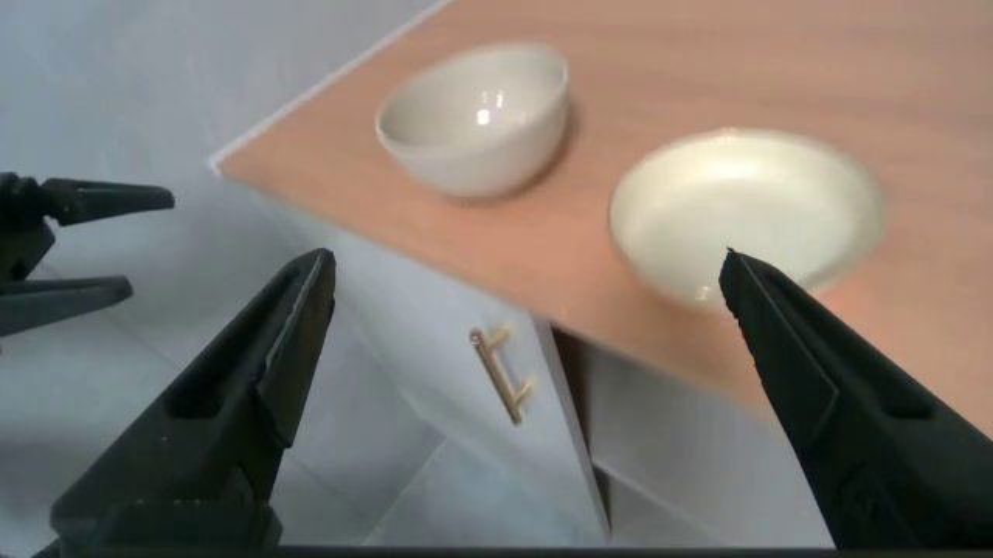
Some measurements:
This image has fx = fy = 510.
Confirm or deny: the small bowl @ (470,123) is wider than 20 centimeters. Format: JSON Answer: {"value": false}
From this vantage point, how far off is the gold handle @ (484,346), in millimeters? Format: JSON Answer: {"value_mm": 410}
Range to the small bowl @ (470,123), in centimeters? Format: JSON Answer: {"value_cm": 43.2}
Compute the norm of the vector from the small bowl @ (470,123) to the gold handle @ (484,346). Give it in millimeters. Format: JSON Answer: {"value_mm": 191}
